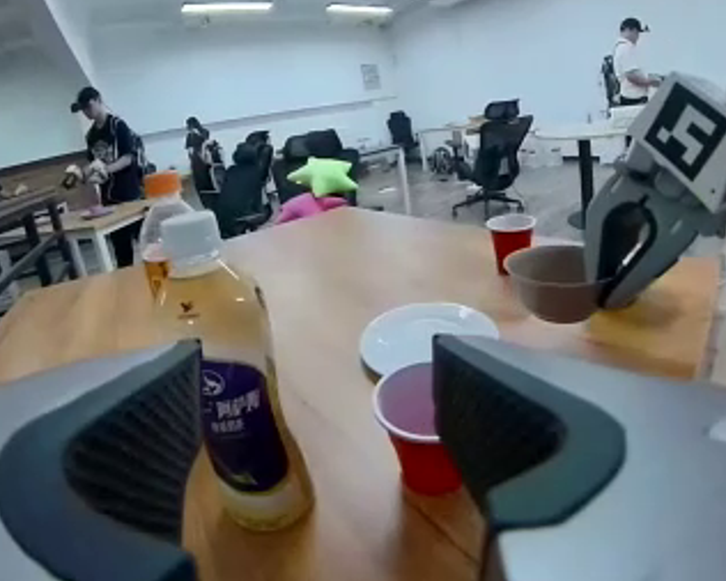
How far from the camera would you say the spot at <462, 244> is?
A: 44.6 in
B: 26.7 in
B
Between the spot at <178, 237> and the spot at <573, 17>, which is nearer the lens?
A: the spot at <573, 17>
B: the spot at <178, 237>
B
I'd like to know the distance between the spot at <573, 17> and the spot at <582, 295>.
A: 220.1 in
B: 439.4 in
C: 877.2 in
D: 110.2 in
A
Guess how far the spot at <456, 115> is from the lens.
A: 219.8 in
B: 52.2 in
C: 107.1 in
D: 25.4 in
A
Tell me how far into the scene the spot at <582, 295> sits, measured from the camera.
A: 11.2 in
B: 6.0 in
A
